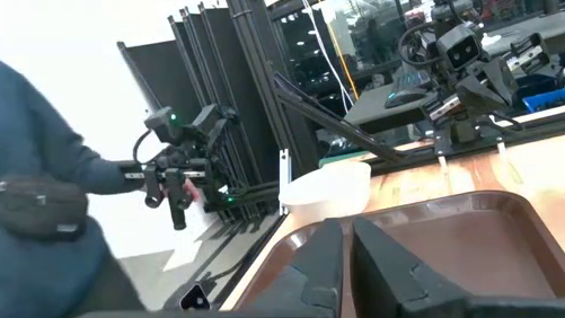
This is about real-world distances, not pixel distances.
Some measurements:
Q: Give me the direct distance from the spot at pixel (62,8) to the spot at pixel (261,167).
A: 214.4 centimeters
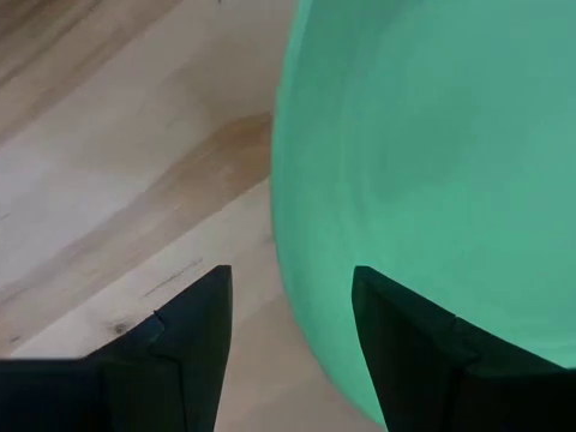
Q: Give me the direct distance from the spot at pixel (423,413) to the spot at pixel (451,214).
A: 8.8 centimeters
